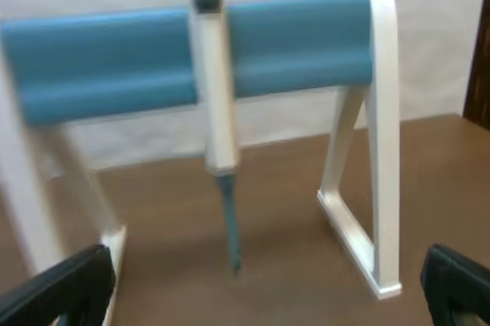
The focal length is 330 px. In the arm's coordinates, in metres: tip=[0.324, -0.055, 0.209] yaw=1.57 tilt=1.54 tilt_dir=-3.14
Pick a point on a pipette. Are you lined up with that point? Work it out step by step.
Pipette: at (214, 96)
Going straight down, the gripper lands: below the image
Error right in the image: about -0.040 m
Error up in the image: about 0.145 m
Image right, in the arm's axes = (cos(yaw), sin(yaw)) = (cos(1.57), sin(1.57)) = (0.001, 1.000)
Image up, in the arm's axes = (-sin(yaw), cos(yaw)) = (-1.000, 0.001)
Move = error right * image right + error up * image up = -0.040 * (0.001, 1.000) + 0.145 * (-1.000, 0.001) = (-0.145, -0.040) m
Target = tip + move = (0.324, -0.055) + (-0.145, -0.040) = (0.179, -0.095) m
Length of the move = sqrt((-0.145)^2 + (-0.040)^2) = 0.150 m
Lined up (within 0.02 m)? 0.150 >= 0.02, so no
